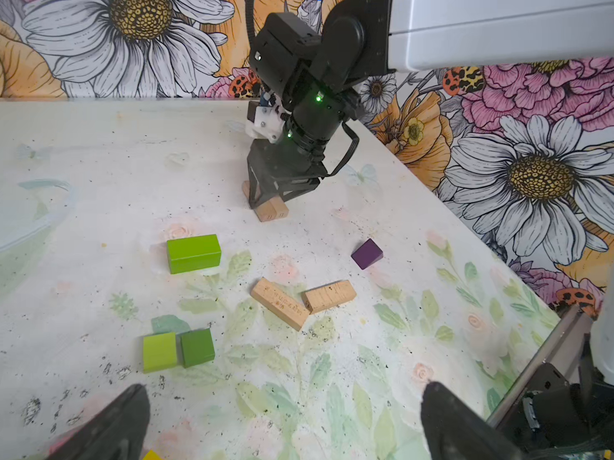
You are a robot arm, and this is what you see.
In real life, the lime brick at (193, 253) is about 6.1 cm long.
A gripper closing on the lime brick at (193, 253) needs an opening of about 3.9 cm.
The lime brick at (193, 253) has a depth from the camera of 33.9 cm.
